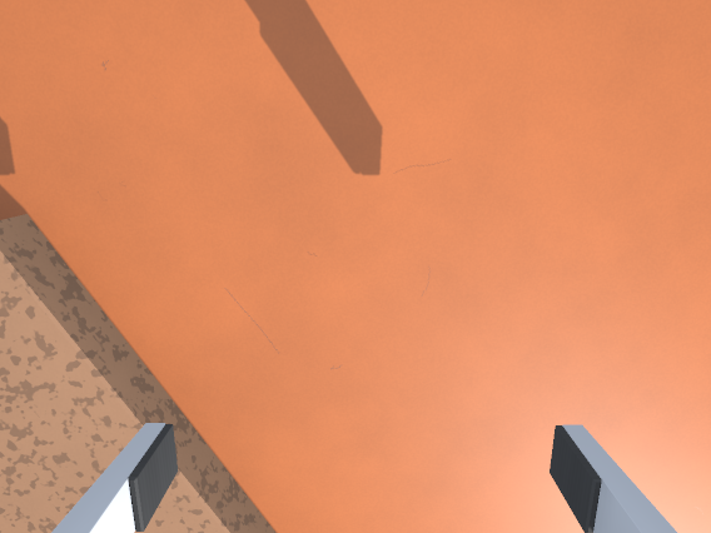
| distance from the box at (x=73, y=421) to the spot at pixel (x=453, y=467) | 130 millimetres |
| the spot at pixel (x=284, y=280) depth estimate | 152 millimetres |
| larger camera distance the spot at pixel (x=198, y=368) or the spot at pixel (x=468, y=89) | the spot at pixel (x=198, y=368) |
| distance from the spot at pixel (x=482, y=11) to the spot at pixel (x=363, y=426) | 138 millimetres |
| depth margin the spot at pixel (x=453, y=467) over the spot at pixel (x=482, y=11) | 42 millimetres |
| shallower of the box at (x=73, y=421) and the spot at pixel (x=363, y=426) | the box at (x=73, y=421) |
| measured depth of the spot at pixel (x=578, y=395) | 163 millimetres |
